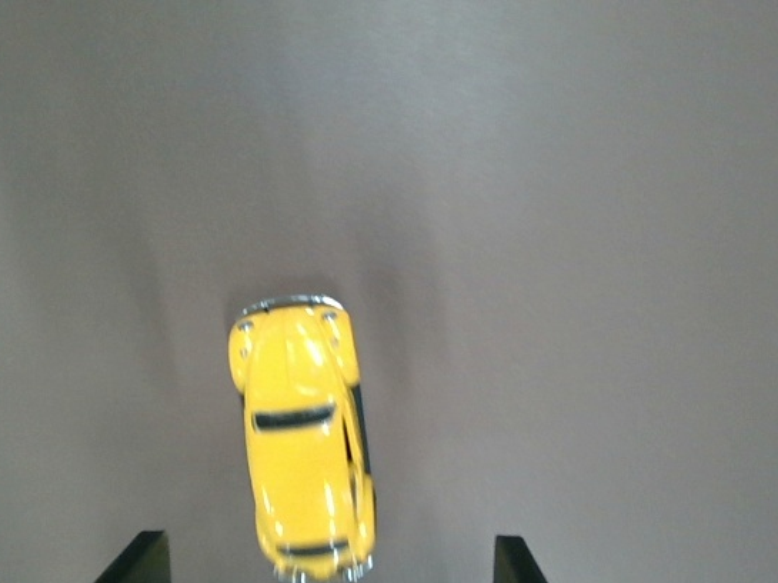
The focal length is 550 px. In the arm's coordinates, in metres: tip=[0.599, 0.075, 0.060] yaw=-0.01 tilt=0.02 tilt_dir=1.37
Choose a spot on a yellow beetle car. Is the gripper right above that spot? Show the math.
Yellow beetle car: at (294, 370)
Where the gripper would land: (341, 508)
Gap right in the picture ≈ -0.014 m
Gap up in the picture ≈ 0.049 m
Picture right, in the arm's axes = (cos(yaw), sin(yaw)) = (cos(-0.01), sin(-0.01)) = (1.000, -0.010)
Picture up, in the arm's axes = (-sin(yaw), cos(yaw)) = (0.010, 1.000)
Move = gap right × picture right + gap up × picture up = -0.014 × (1.000, -0.010) + 0.049 × (0.010, 1.000) = (-0.014, 0.049) m
New position = tip + move = (0.599, 0.075) + (-0.014, 0.049) = (0.585, 0.124) m
Distance to move = √((-0.014)² + 0.049²) = 0.051 m
Lined up (within 0.02 m)? 0.051 ≥ 0.02, so no
